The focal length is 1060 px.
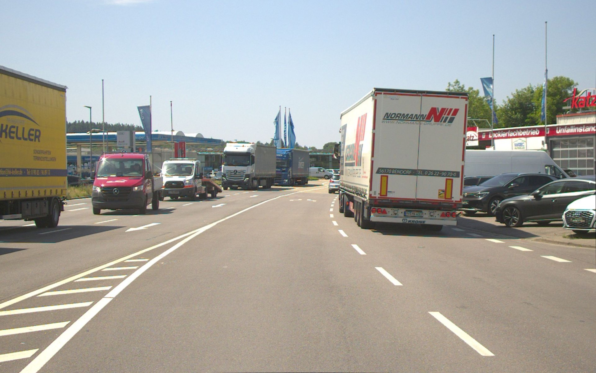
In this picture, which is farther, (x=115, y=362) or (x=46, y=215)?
(x=46, y=215)

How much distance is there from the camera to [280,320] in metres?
11.6

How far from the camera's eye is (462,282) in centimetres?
1596

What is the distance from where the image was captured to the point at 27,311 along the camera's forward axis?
38.5ft

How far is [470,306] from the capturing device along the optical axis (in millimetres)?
13198

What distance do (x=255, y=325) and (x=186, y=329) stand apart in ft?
2.46

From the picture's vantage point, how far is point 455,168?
92.2 ft

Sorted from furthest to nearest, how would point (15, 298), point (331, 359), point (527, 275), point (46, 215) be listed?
point (46, 215), point (527, 275), point (15, 298), point (331, 359)

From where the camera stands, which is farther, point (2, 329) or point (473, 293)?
point (473, 293)

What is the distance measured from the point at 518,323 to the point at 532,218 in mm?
20264

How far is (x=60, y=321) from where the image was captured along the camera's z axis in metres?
11.1

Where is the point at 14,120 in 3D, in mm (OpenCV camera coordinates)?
(-6686, -1459, 25278)

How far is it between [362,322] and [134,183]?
28711mm

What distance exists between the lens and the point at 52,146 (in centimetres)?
2842

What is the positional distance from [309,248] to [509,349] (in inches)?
531

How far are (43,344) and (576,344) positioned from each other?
5001mm

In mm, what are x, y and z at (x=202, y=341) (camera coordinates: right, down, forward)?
(-873, 1480, 9974)

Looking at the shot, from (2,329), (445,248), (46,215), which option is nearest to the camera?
(2,329)

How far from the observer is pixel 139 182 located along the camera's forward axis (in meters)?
39.6

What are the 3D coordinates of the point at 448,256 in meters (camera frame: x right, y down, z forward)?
(3.04, 1.47, 21.24)

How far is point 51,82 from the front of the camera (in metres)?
28.4

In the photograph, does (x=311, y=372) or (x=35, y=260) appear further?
(x=35, y=260)

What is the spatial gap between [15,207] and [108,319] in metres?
16.9
